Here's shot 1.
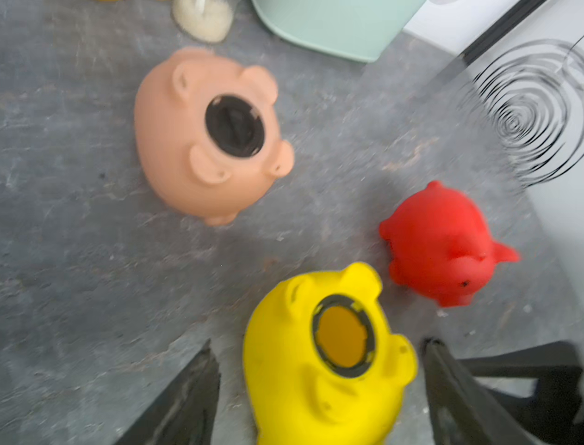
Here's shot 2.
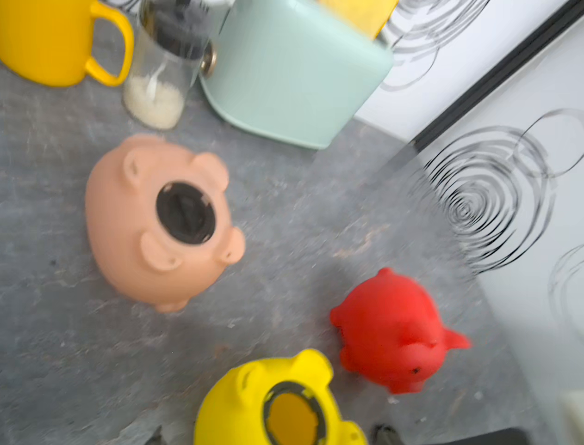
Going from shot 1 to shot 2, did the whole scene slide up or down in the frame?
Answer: Down
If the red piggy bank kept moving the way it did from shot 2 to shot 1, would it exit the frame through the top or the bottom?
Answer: The top
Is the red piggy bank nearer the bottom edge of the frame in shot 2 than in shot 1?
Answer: Yes
